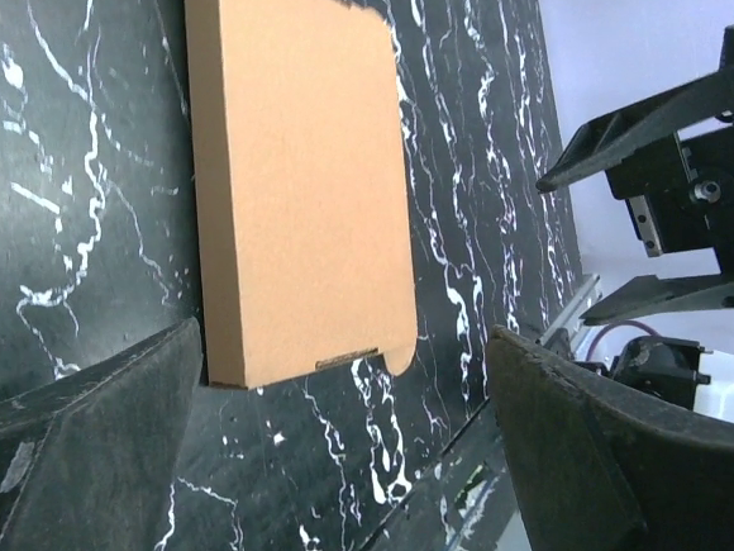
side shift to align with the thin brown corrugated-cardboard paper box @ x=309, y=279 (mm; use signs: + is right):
-17
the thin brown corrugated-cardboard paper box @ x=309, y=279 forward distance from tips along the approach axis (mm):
70
